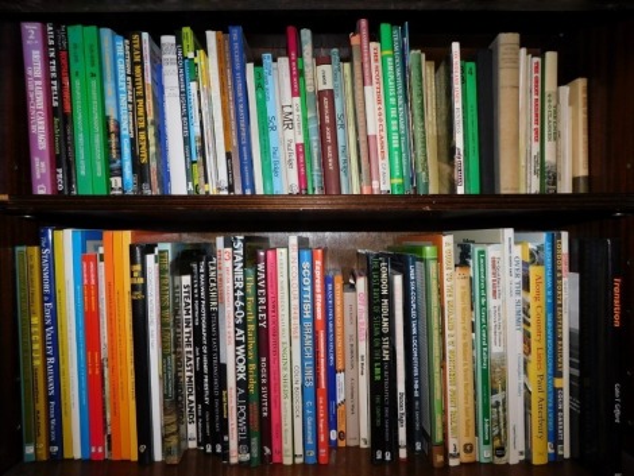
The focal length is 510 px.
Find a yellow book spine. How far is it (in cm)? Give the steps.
Pixel: (64, 345)
Opposite edges: (55, 229), (69, 459)
Span in pixels = sqrt((69 - 55)**2 + (459 - 229)**2) = 230 px
True span ~ 28.0 cm
Distance from the camera = focal length * true span / span in pixels = 510 * 28.0 / 230 = 62.1 cm
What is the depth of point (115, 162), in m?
0.627
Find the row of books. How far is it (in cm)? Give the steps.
Pixel: (323, 347)
Opposite edges: (20, 347), (619, 347)
Span in pixels = 619 - 20 = 599 px
True span ~ 73.3 cm
Distance from the camera = focal length * true span / span in pixels = 510 * 73.3 / 599 = 62.4 cm
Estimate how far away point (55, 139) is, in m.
0.622
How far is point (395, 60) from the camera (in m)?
0.631
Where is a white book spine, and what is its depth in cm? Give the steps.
Pixel: (294, 348)
Opposite edges: (292, 235), (300, 461)
Span in pixels = sqrt((300 - 292)**2 + (461 - 235)**2) = 226 px
True span ~ 28.0 cm
Distance from the camera = focal length * true span / span in pixels = 510 * 28.0 / 226 = 63.2 cm
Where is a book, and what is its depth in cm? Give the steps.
Pixel: (24, 353)
Opposite edges: (19, 246), (27, 461)
Span in pixels = sqrt((27 - 19)**2 + (461 - 246)**2) = 215 px
True span ~ 26.2 cm
Distance from the camera = focal length * true span / span in pixels = 510 * 26.2 / 215 = 62.1 cm
